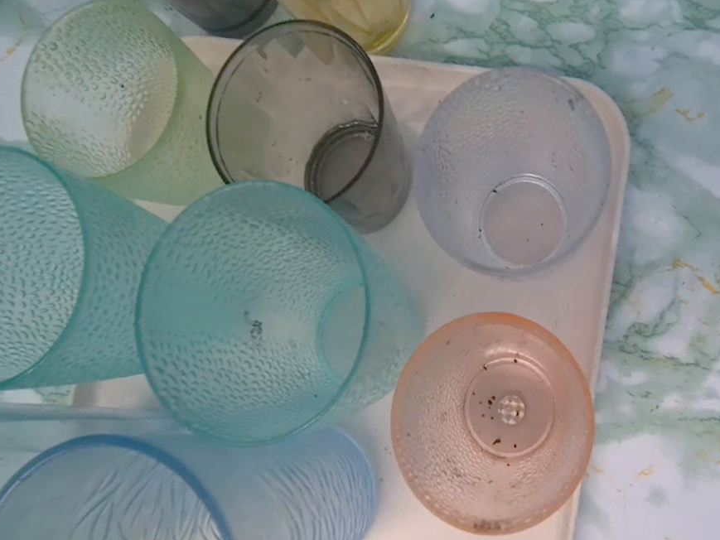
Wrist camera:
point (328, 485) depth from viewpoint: 22.2 cm.
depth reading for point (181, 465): 15.7 cm.
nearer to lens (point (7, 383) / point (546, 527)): Point (7, 383).
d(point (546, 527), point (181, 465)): 17.4 cm.
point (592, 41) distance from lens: 27.8 cm.
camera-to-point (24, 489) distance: 17.5 cm.
